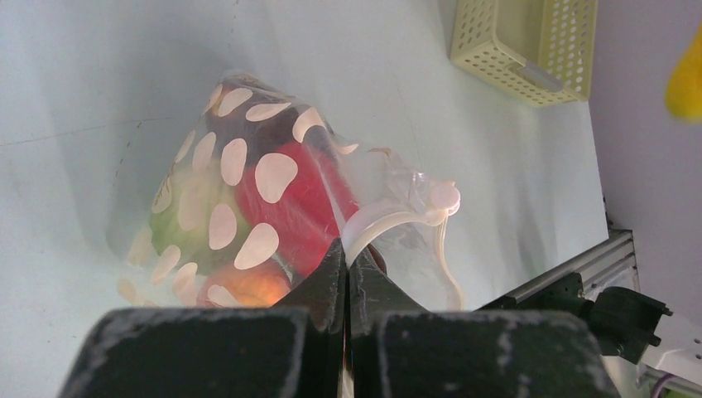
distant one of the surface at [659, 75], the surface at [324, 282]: The surface at [659, 75]
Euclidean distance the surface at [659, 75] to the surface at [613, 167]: 181 millimetres
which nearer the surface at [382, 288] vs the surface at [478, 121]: The surface at [382, 288]
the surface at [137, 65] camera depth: 309 millimetres
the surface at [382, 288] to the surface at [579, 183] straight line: 693 millimetres
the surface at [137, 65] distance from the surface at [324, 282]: 314 millimetres
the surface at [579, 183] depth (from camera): 648 millimetres
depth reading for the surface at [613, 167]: 719 millimetres
